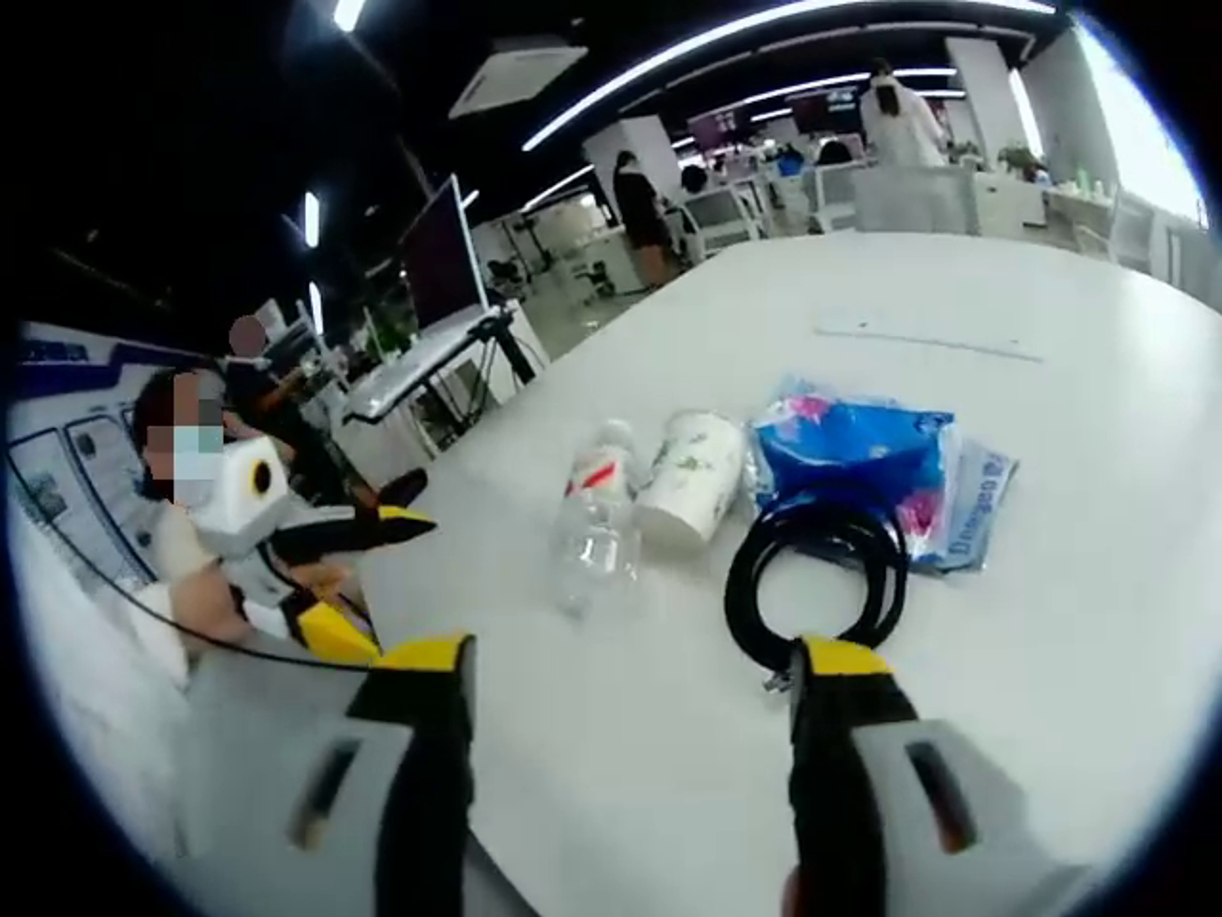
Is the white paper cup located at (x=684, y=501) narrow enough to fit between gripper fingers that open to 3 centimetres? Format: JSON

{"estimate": false}

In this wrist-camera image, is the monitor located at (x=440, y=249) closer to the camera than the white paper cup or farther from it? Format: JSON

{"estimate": "farther"}

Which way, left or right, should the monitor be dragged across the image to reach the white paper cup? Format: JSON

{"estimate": "right"}

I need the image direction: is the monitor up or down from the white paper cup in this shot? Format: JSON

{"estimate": "up"}

